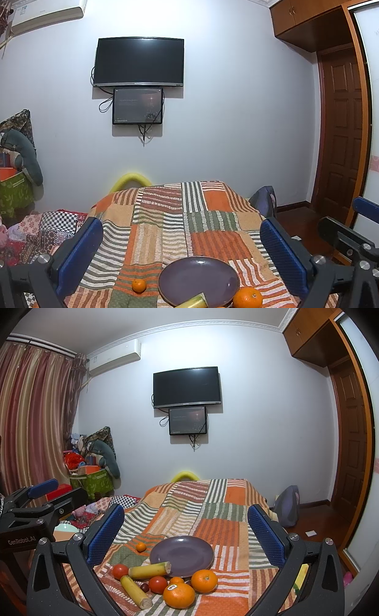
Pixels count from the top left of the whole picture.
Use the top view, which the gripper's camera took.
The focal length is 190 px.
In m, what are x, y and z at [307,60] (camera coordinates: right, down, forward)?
(1.505, -1.212, 1.836)

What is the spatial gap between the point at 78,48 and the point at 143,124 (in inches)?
37.06

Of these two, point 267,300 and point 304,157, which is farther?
point 304,157

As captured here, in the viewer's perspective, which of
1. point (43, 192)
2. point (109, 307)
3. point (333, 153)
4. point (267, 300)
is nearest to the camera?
point (109, 307)

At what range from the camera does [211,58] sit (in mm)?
1555

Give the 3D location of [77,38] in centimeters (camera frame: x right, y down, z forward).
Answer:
(-98.4, -105.8, 123.0)

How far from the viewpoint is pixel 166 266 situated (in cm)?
42.7

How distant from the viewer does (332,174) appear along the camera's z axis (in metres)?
1.713

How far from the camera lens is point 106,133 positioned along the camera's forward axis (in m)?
1.432

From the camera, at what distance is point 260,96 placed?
172.4 centimetres

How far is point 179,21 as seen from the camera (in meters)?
1.432

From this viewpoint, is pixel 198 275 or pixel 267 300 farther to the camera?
pixel 198 275

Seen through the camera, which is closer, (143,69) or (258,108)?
(143,69)

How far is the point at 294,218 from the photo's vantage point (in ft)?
6.036

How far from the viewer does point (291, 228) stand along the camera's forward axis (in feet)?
5.411

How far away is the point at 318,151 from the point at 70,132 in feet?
8.712

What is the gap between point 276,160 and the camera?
6.147ft

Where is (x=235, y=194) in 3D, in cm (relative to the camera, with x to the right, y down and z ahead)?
(23.6, 20.7, 92.7)

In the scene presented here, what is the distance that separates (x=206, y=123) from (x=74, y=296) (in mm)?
1533

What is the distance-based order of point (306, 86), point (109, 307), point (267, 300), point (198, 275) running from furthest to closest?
point (306, 86) > point (198, 275) > point (267, 300) > point (109, 307)

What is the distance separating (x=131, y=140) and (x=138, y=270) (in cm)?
120.6

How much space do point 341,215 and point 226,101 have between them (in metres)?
1.791

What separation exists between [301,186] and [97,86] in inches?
96.43
